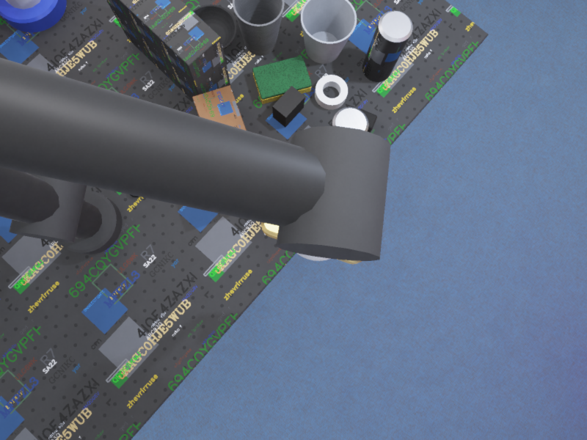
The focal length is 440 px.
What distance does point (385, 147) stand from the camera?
31.7cm

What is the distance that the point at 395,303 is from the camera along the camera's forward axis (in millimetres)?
1418

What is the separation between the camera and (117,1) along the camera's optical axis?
2.117 feet

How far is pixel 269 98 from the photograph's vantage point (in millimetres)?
767

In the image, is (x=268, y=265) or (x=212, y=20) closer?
(x=268, y=265)

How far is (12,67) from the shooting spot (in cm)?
23.3

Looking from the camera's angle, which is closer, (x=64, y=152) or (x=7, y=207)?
(x=64, y=152)

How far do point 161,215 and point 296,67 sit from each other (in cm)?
34.3

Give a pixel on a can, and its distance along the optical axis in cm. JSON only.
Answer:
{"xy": [387, 45], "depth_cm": 68.5}

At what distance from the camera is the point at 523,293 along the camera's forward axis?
4.732 feet

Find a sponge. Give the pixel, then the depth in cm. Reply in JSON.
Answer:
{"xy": [281, 78], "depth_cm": 76.6}

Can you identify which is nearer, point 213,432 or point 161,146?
point 161,146

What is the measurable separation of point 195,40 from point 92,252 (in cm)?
36.3

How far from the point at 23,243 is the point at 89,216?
0.164 metres

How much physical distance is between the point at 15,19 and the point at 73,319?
20.32 inches

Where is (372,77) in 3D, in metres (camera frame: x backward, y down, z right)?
(-0.783, -0.252, 0.139)

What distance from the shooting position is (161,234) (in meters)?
0.734

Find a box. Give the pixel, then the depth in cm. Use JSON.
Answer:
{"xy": [175, 42], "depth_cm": 61.9}

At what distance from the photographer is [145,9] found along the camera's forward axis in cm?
62.5

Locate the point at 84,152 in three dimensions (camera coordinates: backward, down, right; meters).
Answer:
(-0.240, -0.037, -0.113)
